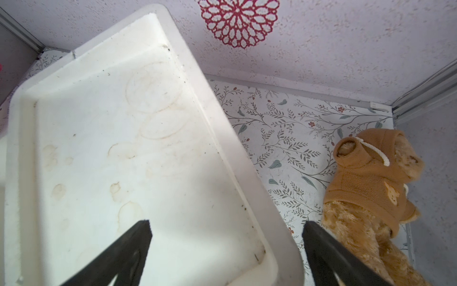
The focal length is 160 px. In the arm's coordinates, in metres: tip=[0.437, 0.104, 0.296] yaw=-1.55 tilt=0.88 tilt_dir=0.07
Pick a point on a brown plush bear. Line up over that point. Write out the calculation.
Brown plush bear: at (371, 185)
Spot straight below the gripper: (229, 228)
Gap right in the picture ≈ 0.238 m
Gap up in the picture ≈ 0.054 m
Picture right, in the arm's axes = (cos(yaw), sin(yaw)) = (cos(-1.55), sin(-1.55)) = (0.021, -1.000)
Picture up, in the arm's axes = (-sin(yaw), cos(yaw)) = (1.000, 0.021)
Move = gap right * picture right + gap up * picture up = 0.238 * (0.021, -1.000) + 0.054 * (1.000, 0.021) = (0.059, -0.237) m
New position = tip + move = (0.437, 0.104) + (0.059, -0.237) = (0.496, -0.133) m
Length of the move = sqrt(0.059^2 + (-0.237)^2) = 0.244 m
Lined up to begin with (within 0.02 m)? 0.244 >= 0.02, so no
